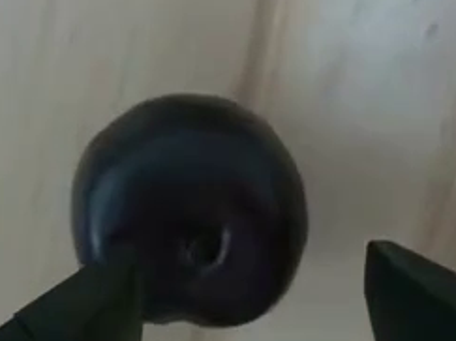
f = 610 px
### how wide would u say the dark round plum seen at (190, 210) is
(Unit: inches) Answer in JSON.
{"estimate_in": 2.0}

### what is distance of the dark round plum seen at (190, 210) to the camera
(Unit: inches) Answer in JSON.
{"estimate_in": 5.0}

